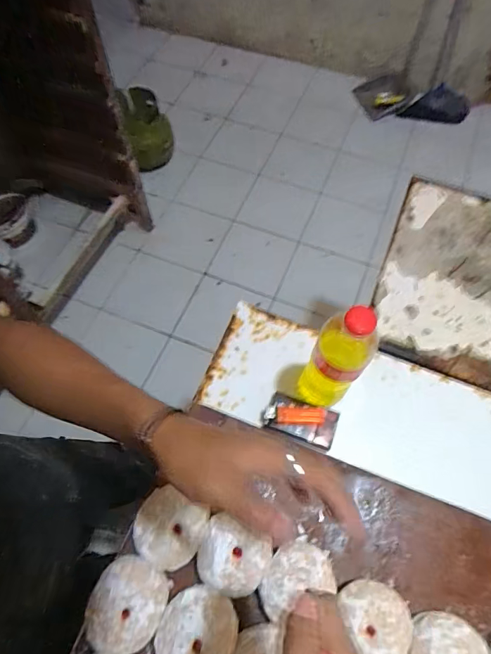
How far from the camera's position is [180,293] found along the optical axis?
1.587 metres

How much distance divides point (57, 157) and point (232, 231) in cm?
68.5

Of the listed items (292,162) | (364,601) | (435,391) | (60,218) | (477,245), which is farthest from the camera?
(292,162)

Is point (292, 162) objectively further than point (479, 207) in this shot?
Yes

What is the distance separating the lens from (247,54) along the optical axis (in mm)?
2193

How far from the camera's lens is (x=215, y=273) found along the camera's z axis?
1.587 m

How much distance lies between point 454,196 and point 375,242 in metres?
0.887

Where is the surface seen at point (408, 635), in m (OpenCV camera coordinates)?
(0.174, 0.330, 0.435)

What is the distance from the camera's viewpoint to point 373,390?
59.8 cm

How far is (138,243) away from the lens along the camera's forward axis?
1652 mm

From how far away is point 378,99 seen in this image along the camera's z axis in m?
2.037

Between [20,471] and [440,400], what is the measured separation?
1.902 feet

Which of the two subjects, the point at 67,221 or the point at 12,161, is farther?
the point at 67,221

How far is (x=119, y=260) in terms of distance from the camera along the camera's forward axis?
1.641 m

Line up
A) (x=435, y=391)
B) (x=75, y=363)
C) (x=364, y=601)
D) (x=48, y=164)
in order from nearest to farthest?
1. (x=75, y=363)
2. (x=364, y=601)
3. (x=435, y=391)
4. (x=48, y=164)

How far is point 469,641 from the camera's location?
43.4 cm

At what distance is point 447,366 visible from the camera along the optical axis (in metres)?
0.632

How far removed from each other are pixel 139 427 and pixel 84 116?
4.180 feet

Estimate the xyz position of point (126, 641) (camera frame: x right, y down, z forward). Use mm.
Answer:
(-126, 334, 431)

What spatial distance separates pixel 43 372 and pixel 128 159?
1.195 metres

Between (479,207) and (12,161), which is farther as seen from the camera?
(12,161)

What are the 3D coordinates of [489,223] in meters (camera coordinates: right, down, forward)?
(0.457, -0.192, 0.759)

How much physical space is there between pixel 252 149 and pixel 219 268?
2.215ft
